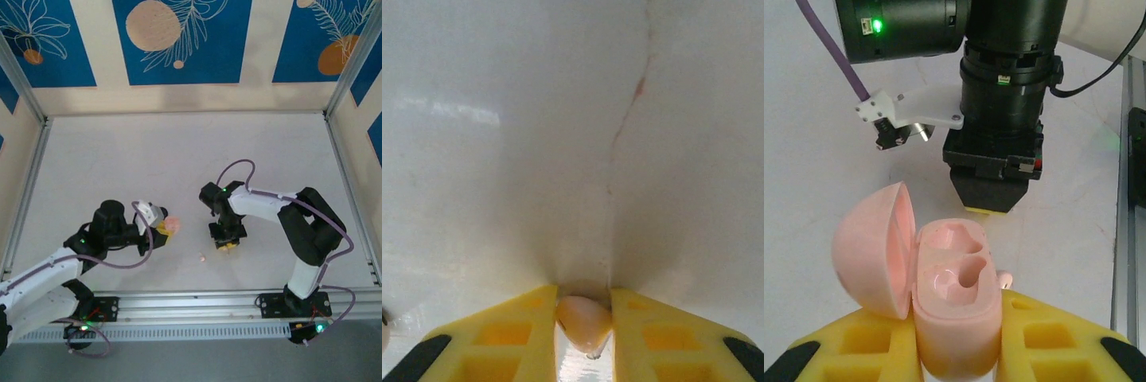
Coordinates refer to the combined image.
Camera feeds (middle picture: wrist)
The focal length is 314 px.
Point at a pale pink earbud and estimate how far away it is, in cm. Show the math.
Location: (583, 317)
Opposite edges: (572, 343), (592, 300)
Size in the image = sqrt((592 - 572)**2 + (343 - 300)**2) = 47 px
Actual size ~ 1.3 cm
Depth = focal length * actual size / size in the image = 314 * 1.3 / 47 = 8.7 cm
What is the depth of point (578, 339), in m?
0.087
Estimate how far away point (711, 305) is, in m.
0.093
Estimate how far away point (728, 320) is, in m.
0.098
